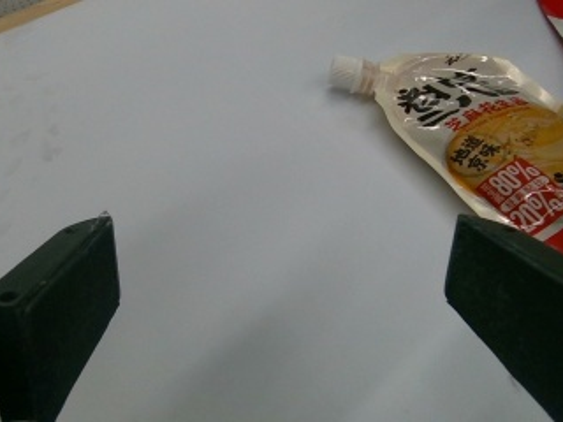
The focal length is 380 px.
Prompt: Please work out how wide the white ribbed cap at (350, 71) is. Give it in inches. Leave out the unit.
Response: 0.9

Prompt: What's the camera's distance to the white ribbed cap at (350, 71)? Give it in inches. Leave out the unit.
Response: 8.6

